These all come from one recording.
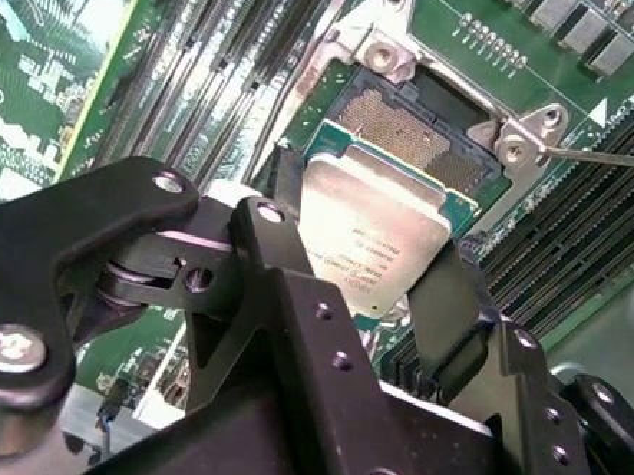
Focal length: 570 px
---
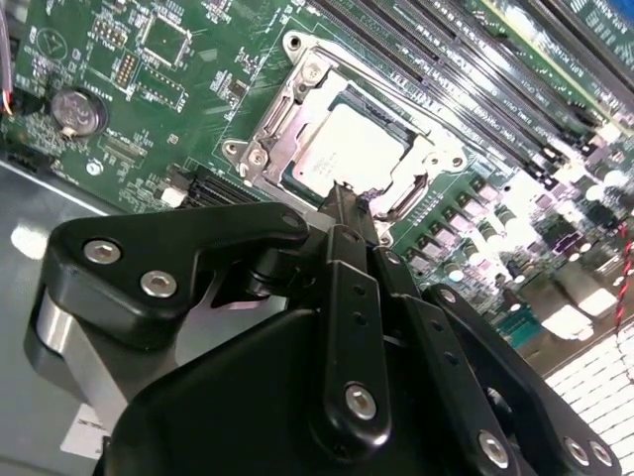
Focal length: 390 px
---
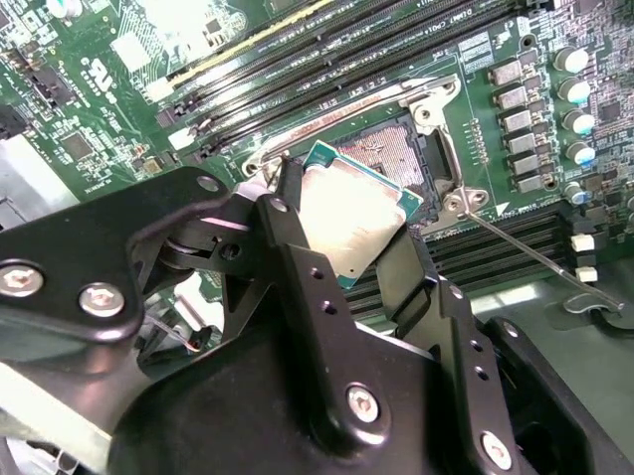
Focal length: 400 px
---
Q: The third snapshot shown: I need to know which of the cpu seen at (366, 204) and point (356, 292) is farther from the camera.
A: point (356, 292)
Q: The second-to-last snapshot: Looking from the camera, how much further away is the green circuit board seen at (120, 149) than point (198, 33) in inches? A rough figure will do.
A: 1 in
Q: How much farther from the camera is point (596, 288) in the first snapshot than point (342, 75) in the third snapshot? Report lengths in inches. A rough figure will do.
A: 1 in
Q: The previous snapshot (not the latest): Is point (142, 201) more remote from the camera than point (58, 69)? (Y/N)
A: Y
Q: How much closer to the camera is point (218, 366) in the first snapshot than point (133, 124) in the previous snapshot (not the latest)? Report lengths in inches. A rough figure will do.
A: 3 in
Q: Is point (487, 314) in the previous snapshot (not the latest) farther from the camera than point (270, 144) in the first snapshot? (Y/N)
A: Y
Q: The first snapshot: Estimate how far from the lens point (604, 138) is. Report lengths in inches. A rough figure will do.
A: 6 in
